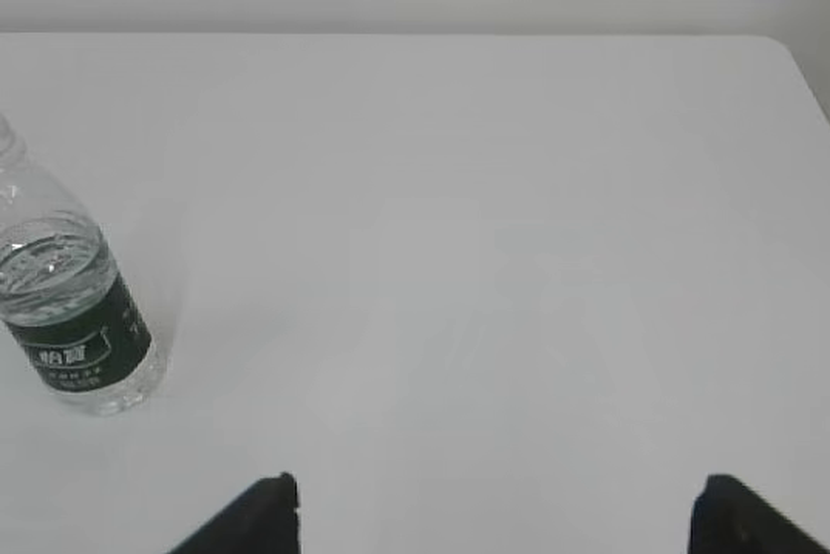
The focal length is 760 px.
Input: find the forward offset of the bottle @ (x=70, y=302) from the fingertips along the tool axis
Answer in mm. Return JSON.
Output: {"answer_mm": 246}
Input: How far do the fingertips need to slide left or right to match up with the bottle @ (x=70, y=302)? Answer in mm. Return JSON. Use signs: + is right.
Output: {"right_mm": -196}
